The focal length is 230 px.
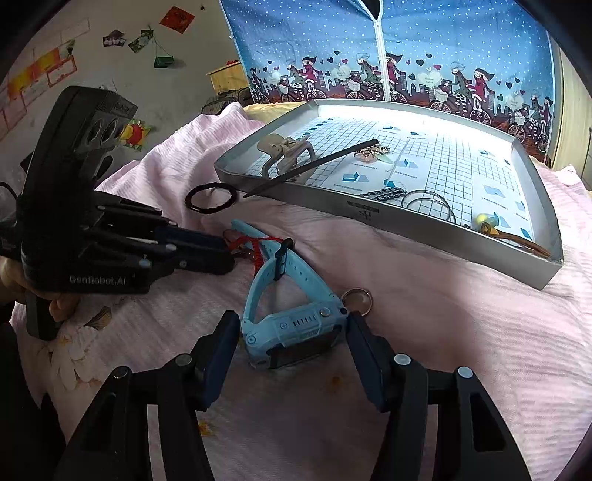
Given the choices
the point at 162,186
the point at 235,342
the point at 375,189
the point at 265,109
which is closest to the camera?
the point at 235,342

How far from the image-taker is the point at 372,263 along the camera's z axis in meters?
0.140

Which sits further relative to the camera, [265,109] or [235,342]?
[265,109]

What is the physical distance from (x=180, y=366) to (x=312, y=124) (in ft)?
1.241

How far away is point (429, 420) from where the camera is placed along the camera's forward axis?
0.239 feet

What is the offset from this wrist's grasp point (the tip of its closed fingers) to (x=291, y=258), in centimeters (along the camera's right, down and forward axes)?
(-0.2, -3.6, 1.8)

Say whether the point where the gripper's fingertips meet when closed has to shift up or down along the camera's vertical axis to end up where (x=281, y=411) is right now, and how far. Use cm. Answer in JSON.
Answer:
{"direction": "down", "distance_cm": 3.6}

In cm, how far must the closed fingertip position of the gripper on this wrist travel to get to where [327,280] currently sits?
3.5

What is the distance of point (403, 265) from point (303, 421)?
0.107m

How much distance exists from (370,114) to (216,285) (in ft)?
1.130

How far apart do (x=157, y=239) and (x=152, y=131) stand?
2.184 meters

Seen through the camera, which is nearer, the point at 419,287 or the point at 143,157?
the point at 419,287

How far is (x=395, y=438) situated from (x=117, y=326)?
162mm

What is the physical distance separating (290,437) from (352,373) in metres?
0.045

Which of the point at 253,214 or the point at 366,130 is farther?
the point at 366,130

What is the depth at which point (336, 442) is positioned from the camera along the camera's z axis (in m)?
0.076

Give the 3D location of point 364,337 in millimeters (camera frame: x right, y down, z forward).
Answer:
(30, 33, 88)

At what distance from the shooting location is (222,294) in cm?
14.5

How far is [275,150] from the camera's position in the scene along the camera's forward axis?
201 millimetres

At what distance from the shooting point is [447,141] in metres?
0.228

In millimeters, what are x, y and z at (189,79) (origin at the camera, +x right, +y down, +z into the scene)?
(-1039, -1802, 1587)

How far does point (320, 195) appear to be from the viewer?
17.2 cm

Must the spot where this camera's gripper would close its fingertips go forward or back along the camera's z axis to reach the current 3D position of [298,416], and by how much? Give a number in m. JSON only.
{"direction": "back", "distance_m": 0.042}

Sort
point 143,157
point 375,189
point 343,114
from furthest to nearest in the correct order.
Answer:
1. point 143,157
2. point 343,114
3. point 375,189

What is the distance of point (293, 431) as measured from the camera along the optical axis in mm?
81

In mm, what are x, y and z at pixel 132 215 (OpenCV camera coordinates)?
(-121, -32, 139)

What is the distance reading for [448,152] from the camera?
0.210 m
